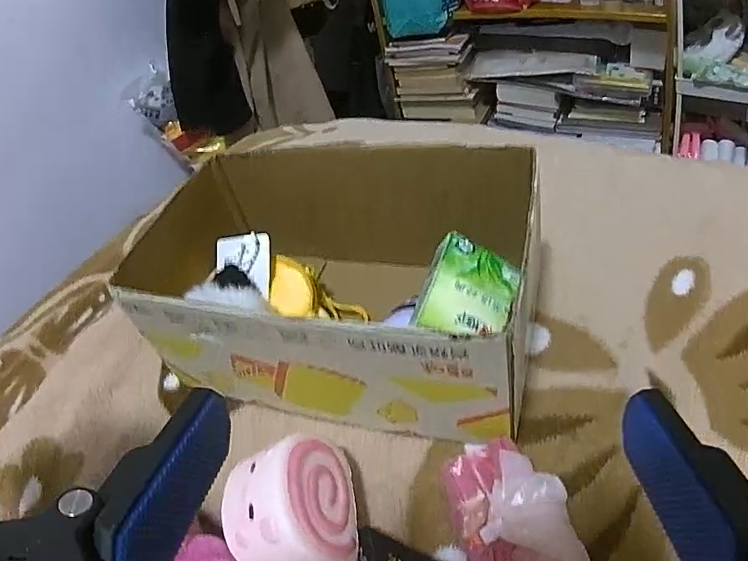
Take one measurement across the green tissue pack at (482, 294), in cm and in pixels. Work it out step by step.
Actual size ~ 5.1 cm
Opposite edges: (427, 276), (516, 306)
Size in pixels = sqrt((516 - 427)**2 + (306 - 276)**2) = 94 px
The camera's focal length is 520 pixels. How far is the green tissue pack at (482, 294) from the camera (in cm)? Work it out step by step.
Depth = focal length * actual size / size in pixels = 520 * 5.1 / 94 = 28.2 cm
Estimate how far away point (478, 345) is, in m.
0.21
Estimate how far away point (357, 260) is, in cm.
41.0
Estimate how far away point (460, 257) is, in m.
0.28
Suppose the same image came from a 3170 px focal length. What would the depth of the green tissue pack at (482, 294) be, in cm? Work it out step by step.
Depth = focal length * actual size / size in pixels = 3170 * 5.1 / 94 = 172.0 cm
